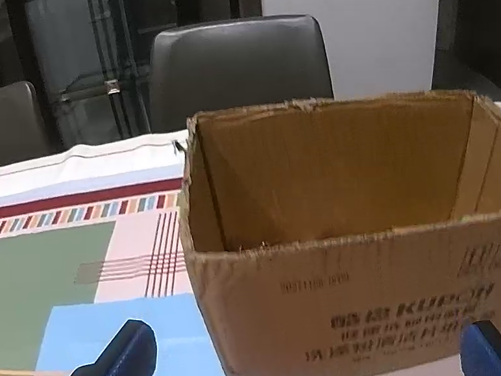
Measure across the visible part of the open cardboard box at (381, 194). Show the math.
True size ≈ 20.0 cm
Endpoints: (368, 97), (405, 368)
Apparent size = √((405 − 368)² + (368 − 97)²) = 274 px
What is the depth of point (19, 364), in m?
0.269
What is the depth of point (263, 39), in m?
0.759
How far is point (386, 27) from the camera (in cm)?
119.4
